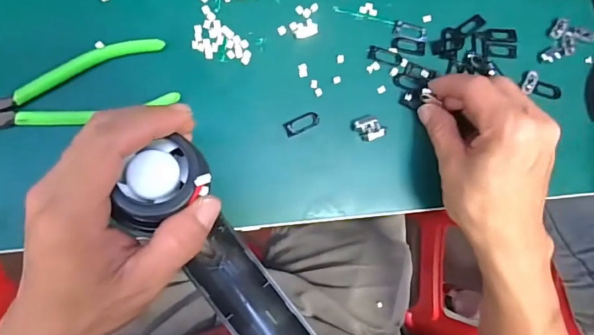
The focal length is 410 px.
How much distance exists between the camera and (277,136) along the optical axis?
0.329 metres

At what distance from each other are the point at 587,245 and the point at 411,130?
384 millimetres

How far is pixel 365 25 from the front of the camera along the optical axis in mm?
339

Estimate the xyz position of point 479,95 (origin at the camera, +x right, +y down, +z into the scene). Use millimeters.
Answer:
(124, -49, 281)

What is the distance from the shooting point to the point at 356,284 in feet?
1.527

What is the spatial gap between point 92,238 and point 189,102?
0.144m

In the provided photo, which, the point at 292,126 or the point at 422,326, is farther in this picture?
the point at 422,326

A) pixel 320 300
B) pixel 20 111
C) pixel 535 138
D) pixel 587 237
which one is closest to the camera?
pixel 535 138

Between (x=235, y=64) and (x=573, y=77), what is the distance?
296 millimetres

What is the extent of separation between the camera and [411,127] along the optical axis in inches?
13.44

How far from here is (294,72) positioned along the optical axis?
33.0 centimetres

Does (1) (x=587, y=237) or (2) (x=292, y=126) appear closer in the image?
(2) (x=292, y=126)

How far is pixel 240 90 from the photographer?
32.5 centimetres

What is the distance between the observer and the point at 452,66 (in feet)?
1.147

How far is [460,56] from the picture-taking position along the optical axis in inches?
13.77

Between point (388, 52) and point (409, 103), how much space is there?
0.045m

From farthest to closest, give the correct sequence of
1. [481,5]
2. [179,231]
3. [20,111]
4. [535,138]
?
1. [481,5]
2. [20,111]
3. [535,138]
4. [179,231]

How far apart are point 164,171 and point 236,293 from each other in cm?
8.4

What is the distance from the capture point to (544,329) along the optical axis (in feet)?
0.961

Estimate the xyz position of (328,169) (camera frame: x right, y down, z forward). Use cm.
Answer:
(2.5, 0.2, 33.3)

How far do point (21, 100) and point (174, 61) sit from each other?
10.8 centimetres

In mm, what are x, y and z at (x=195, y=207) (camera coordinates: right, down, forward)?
(-54, 21, 219)

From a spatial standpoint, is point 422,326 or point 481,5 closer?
point 481,5
